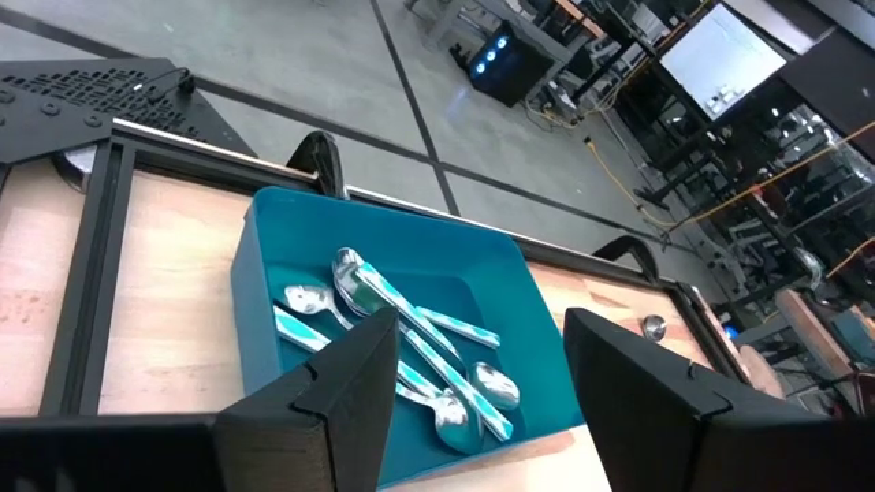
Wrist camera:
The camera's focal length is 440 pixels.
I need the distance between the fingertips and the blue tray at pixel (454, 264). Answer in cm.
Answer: Approx. 32.0 cm
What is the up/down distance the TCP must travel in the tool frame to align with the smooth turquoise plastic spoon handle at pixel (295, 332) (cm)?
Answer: 9.6 cm down
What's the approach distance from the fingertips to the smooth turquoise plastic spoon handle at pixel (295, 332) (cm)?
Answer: Approx. 16.0 cm
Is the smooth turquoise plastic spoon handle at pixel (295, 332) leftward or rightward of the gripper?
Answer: Left
